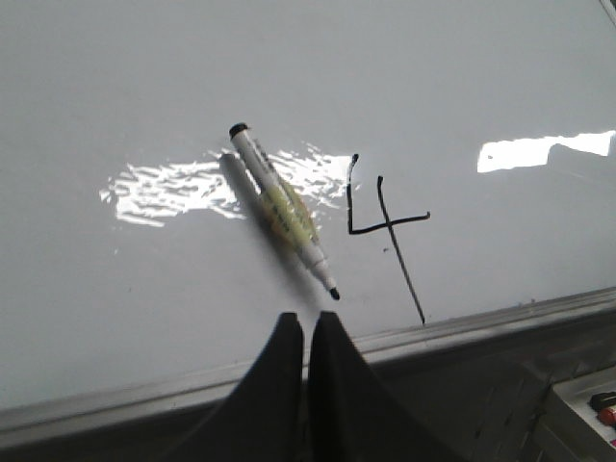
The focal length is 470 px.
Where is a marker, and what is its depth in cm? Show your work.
Location: (292, 221)
Edges: (245, 124), (317, 278)
Size in the image = √((317 − 245)² + (278 − 124)²) = 170 px
True size ≈ 10.8 cm
Distance = focal length × true size ÷ size in the image = 470 × 10.8 ÷ 170 = 29.9 cm
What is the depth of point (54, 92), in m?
0.29
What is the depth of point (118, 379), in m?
0.25
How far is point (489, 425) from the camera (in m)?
0.48
